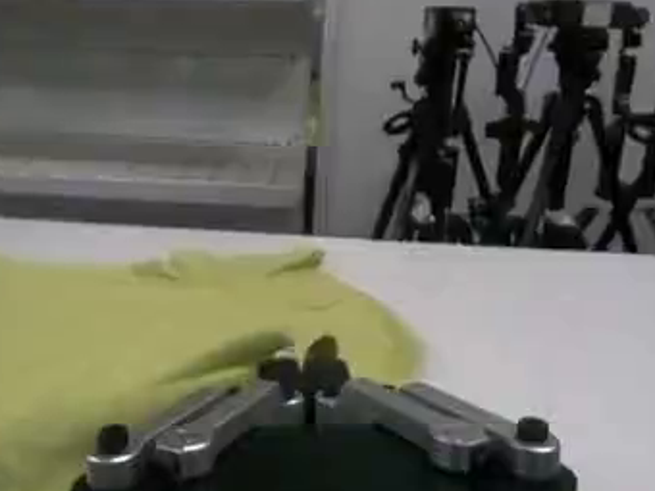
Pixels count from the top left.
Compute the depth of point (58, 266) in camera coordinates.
about 0.59 meters

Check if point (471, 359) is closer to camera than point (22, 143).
yes

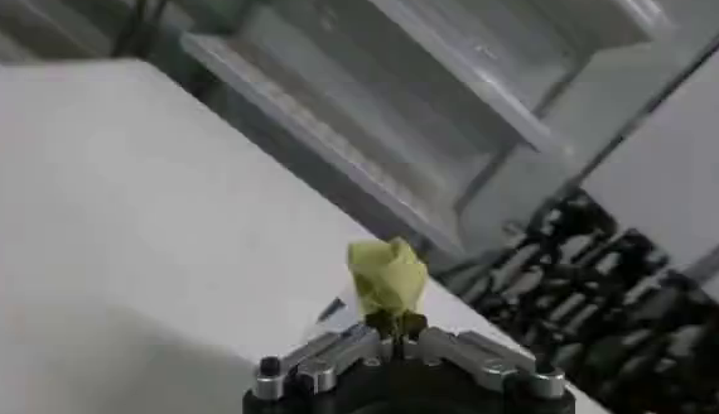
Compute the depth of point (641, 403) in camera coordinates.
about 1.33 meters

